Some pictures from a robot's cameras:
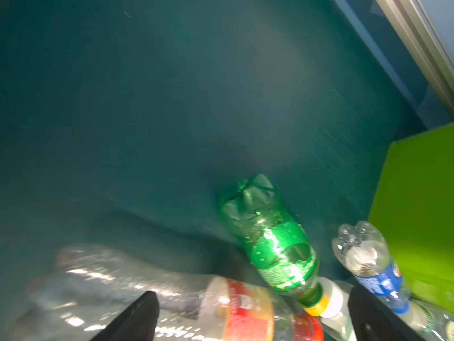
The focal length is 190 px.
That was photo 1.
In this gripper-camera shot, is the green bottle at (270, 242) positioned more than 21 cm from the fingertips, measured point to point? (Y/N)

N

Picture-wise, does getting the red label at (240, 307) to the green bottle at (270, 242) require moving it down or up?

up

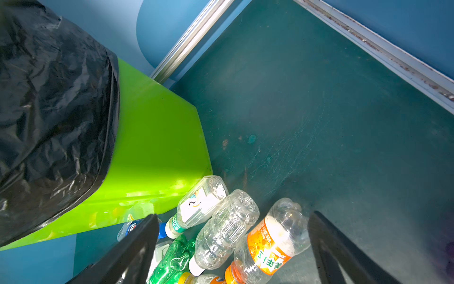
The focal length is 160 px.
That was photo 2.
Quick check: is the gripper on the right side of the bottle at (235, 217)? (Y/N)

N

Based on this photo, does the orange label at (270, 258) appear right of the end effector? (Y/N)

Y

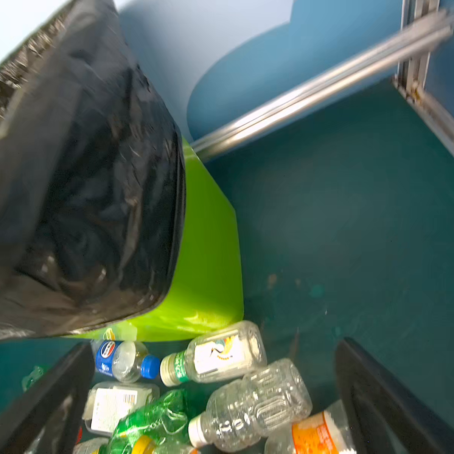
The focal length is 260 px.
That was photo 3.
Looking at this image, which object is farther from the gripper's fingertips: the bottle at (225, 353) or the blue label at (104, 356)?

blue label

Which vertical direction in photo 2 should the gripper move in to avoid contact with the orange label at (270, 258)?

up

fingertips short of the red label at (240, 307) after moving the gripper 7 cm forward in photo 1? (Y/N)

N

